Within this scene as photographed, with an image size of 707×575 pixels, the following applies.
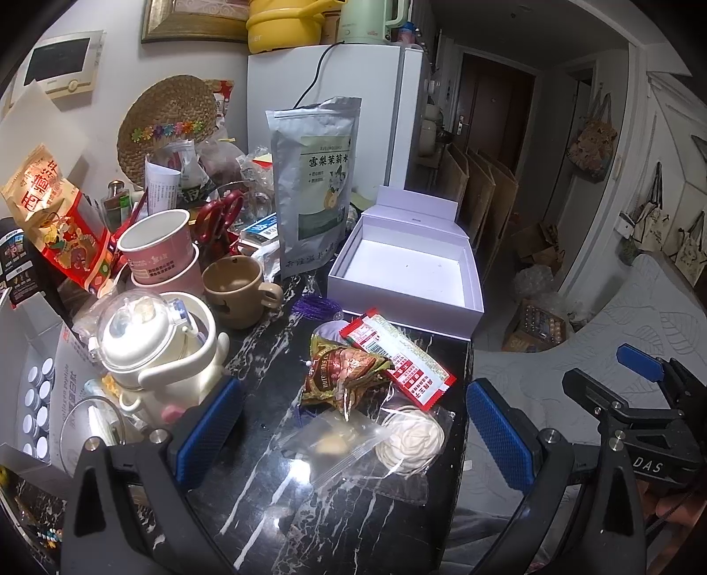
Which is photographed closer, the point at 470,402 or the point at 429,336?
the point at 470,402

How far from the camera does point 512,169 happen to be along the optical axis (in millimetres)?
2713

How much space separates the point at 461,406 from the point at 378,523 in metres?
0.170

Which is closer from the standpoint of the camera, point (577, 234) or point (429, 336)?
point (429, 336)

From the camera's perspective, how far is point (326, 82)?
0.542m

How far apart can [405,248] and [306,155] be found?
282 millimetres

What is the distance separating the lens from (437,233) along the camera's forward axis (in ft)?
1.654

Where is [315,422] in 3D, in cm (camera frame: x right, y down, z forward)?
(-3.6, 12.1, 24.7)

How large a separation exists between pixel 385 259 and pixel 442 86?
2.888 meters

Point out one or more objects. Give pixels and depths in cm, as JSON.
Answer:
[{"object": "lavender box", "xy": [407, 270], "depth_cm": 48.5}, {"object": "black marble table", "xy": [336, 500], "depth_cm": 20.7}]

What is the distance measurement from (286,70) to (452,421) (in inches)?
34.03

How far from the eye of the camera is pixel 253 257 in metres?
0.382

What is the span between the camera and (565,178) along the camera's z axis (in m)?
1.714

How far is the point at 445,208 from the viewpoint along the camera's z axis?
674 mm

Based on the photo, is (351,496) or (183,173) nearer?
(351,496)

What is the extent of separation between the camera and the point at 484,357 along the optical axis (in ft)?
2.223

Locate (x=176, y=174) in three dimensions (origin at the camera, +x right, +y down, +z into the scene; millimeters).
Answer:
(-247, -175, 292)

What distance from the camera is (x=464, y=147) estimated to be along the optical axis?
9.235ft
